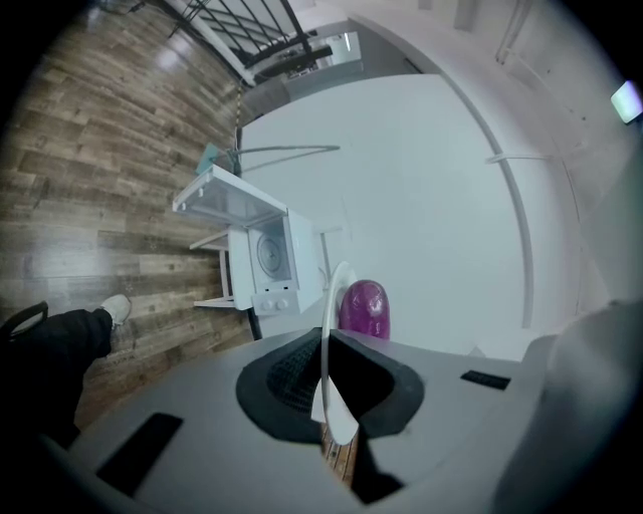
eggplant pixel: (364, 309)
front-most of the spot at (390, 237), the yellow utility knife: No yellow utility knife in this image
